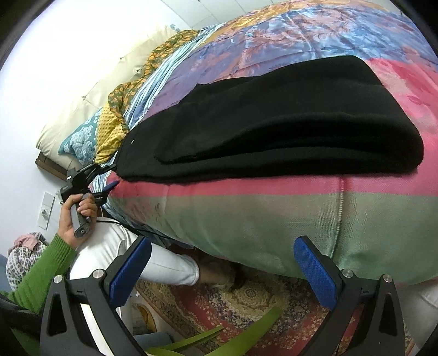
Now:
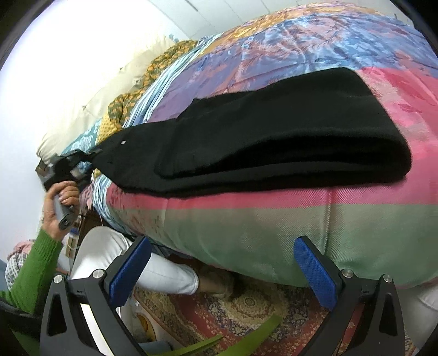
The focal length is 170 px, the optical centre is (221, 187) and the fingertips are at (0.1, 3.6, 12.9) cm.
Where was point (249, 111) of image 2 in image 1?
[255, 95]
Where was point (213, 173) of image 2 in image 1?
[214, 158]
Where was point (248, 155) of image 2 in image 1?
[252, 139]
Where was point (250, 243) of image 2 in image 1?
[254, 233]
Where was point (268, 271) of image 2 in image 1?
[272, 262]
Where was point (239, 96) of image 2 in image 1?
[244, 81]
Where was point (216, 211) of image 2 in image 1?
[219, 198]
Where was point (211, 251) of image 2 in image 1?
[213, 241]
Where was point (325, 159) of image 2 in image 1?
[334, 145]
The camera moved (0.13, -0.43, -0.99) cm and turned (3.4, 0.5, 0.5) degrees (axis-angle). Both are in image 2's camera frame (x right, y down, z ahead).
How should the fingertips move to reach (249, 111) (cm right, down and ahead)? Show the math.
In image 1: (255, 95)
Lens distortion: too large to triangulate
Depth ≈ 21.2 cm
Right of the camera ≈ 3.9 cm
Down from the camera ≈ -10.4 cm
Offset = (right, down, depth) - fingertips = (3.9, -10.4, 21.2) - (0.1, 3.6, 12.9) = (3.8, -14.0, 8.3) cm
Would closing now pinch that exact spot? no
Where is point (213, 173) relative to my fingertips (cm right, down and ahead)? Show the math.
In image 1: (214, 158)
Lens distortion: small
Corrected for the turn = (214, 158) rotated by (-3.4, -0.5, -0.5) degrees = (212, 168)
Shift in y = 168 - 173 = -5 px, too small to triangulate
Depth ≈ 19.7 cm
Right of the camera = (x - centre x) × depth / focal length = (213 - 221) × 19.7 / 170 = -0.9 cm
Down from the camera = (y - centre y) × depth / focal length = (173 - 187) × 19.7 / 170 = -1.6 cm
Offset = (right, down, depth) - fingertips = (-0.9, -1.6, 19.7) - (0.1, 3.6, 12.9) = (-1.0, -5.2, 6.8) cm
Would closing now pinch that exact spot? no
